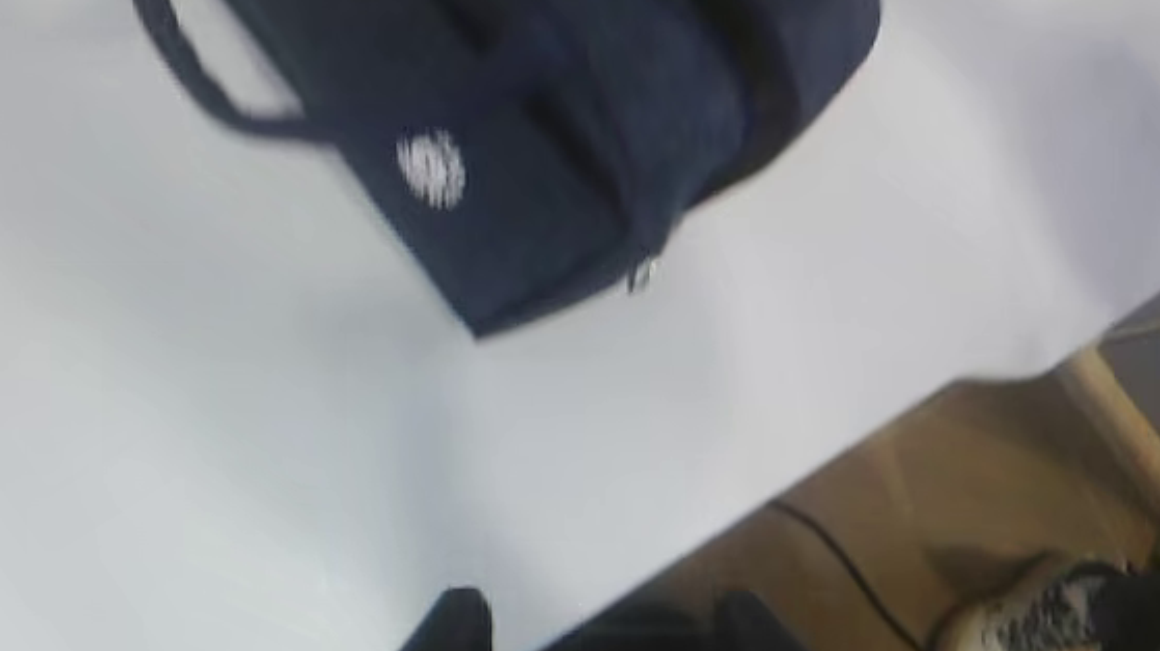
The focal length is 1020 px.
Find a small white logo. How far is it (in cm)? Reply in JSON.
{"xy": [428, 156], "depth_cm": 37.5}
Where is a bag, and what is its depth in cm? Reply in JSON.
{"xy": [534, 92], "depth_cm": 32.6}
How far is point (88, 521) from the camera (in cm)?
38.1
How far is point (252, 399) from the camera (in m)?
0.407
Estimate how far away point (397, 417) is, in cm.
42.6
